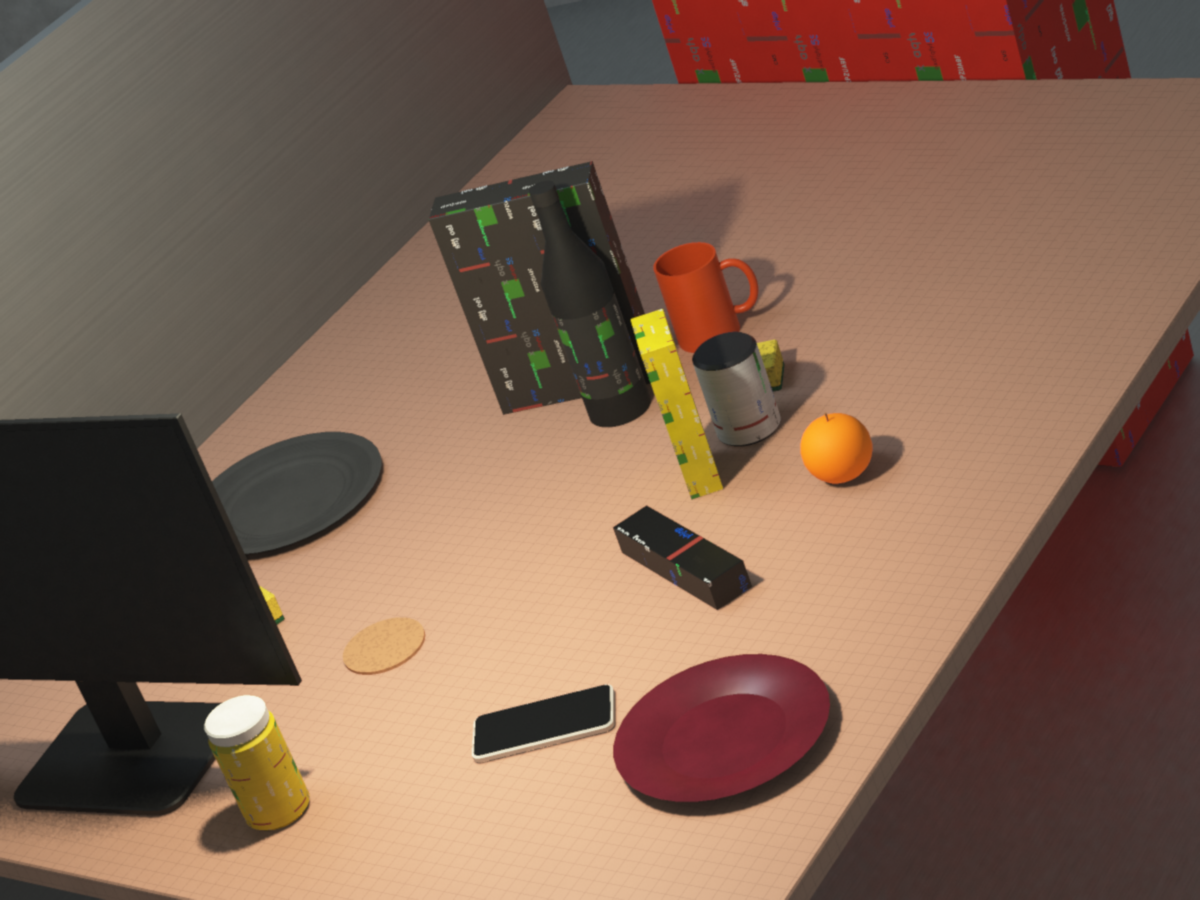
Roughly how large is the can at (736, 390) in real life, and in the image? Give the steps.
Real span ≈ 12.6 cm
Edge pixels: (718, 335), (754, 443)
Span in the image = √((754 − 718)² + (443 − 335)²) = 114 px
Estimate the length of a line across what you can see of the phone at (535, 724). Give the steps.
Real span ≈ 14.7 cm
Edge pixels: (473, 740), (614, 705)
Span in the image = √((614 − 473)² + (740 − 705)²) = 145 px
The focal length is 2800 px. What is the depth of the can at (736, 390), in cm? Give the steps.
Depth = focal length × real span / span in the image = 2800 × 12.6 / 114 = 309.5 cm
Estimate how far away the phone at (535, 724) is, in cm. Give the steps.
Depth = focal length × real span / span in the image = 2800 × 14.7 / 145 = 283.9 cm
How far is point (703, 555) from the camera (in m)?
2.901
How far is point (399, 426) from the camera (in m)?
3.396
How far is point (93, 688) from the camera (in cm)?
293.5
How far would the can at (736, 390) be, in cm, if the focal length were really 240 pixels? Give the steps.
Depth = focal length × real span / span in the image = 240 × 12.6 / 114 = 26.5 cm
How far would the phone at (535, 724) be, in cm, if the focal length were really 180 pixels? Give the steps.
Depth = focal length × real span / span in the image = 180 × 14.7 / 145 = 18.2 cm
